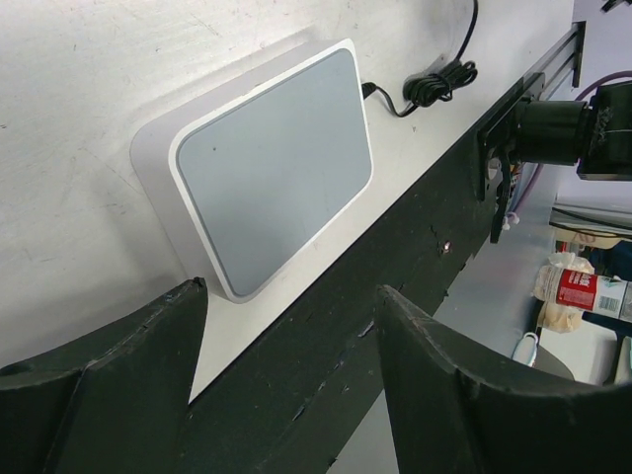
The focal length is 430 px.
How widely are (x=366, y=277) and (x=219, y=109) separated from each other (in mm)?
167

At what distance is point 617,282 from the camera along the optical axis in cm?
69.7

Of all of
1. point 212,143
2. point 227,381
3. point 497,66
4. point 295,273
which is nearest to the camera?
point 212,143

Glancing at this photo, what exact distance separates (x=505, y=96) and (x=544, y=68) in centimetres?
13.8

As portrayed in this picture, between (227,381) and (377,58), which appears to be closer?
(227,381)

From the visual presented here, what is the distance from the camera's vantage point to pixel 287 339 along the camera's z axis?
222 millimetres

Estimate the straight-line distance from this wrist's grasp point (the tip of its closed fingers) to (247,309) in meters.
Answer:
0.052

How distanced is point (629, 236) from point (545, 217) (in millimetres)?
142

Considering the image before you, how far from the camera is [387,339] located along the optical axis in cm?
12.5

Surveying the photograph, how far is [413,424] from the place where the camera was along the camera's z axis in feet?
0.312

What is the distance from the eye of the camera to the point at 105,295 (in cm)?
13.8

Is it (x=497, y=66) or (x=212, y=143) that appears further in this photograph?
(x=497, y=66)

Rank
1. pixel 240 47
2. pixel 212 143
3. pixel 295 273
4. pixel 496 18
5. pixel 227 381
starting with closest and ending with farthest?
1. pixel 212 143
2. pixel 240 47
3. pixel 227 381
4. pixel 295 273
5. pixel 496 18

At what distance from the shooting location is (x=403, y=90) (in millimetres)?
266

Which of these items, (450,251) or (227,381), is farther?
(450,251)

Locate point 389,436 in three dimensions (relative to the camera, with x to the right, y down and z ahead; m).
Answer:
(0.061, 0.166, 0.354)

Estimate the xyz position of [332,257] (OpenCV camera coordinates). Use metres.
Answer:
(0.009, 0.011, 0.240)

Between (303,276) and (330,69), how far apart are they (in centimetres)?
10.2

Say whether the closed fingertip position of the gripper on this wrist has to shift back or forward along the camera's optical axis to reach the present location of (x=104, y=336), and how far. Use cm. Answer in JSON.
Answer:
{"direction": "back", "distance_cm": 5.6}

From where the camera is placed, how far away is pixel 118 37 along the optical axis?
0.126 m

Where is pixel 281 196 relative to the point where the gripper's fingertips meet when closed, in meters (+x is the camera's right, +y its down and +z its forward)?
(-0.003, -0.034, 0.014)

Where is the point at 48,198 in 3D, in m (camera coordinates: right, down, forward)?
(-0.076, -0.011, 0.119)

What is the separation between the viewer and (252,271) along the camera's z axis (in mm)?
158

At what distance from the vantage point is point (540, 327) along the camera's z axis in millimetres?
849

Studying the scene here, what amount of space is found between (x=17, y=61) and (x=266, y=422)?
18.7cm

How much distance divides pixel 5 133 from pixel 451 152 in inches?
12.06

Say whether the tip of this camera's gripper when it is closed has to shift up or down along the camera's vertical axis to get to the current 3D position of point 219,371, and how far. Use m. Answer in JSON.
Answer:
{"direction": "down", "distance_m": 0.041}
